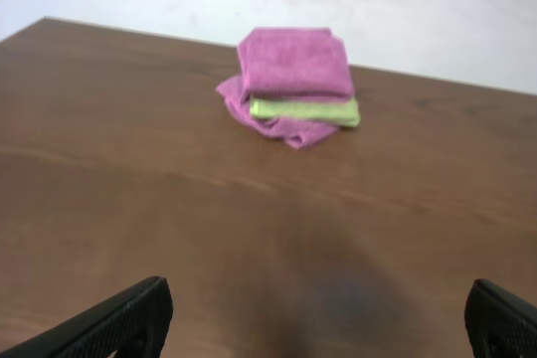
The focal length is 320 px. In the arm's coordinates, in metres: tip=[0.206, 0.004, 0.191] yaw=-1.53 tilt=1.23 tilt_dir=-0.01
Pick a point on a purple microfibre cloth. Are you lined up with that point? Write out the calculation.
Purple microfibre cloth: pixel (300, 133)
Going straight down, the gripper lands: below the image
Gap right in the image ≈ 0.003 m
Gap up in the image ≈ 0.299 m
Image right, in the arm's axes = (cos(yaw), sin(yaw)) = (cos(-1.53), sin(-1.53)) = (0.041, -0.999)
Image up, in the arm's axes = (-sin(yaw), cos(yaw)) = (0.999, 0.041)
Move = gap right × image right + gap up × image up = 0.003 × (0.041, -0.999) + 0.299 × (0.999, 0.041) = (0.299, 0.009) m
Target = tip + move = (0.206, 0.004) + (0.299, 0.009) = (0.505, 0.013) m
Length of the move = √(0.299² + 0.009²) = 0.299 m
Lined up (within 0.02 m)? 0.299 ≥ 0.02, so no
